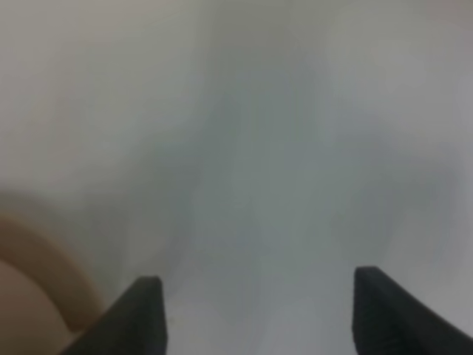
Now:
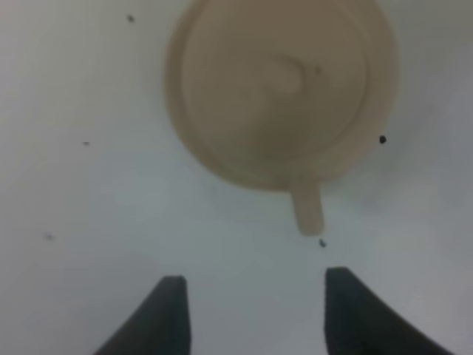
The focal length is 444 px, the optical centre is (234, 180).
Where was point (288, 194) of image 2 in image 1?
out of view
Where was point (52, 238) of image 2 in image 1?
out of view
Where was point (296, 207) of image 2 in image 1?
out of view
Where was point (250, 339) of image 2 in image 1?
out of view
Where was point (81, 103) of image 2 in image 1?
out of view
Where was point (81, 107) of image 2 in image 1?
out of view
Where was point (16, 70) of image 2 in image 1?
out of view
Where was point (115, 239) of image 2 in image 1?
out of view
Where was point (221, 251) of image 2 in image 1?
out of view
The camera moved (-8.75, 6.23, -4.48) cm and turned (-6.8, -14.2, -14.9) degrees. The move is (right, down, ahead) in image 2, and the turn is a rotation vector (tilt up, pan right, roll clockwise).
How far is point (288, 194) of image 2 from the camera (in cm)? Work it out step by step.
Match in image 1: out of view, so can't triangulate
Depth by eye ≈ 22.9 cm
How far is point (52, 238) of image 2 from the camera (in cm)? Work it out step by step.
Match in image 1: out of view, so can't triangulate
Depth by eye ≈ 24.2 cm
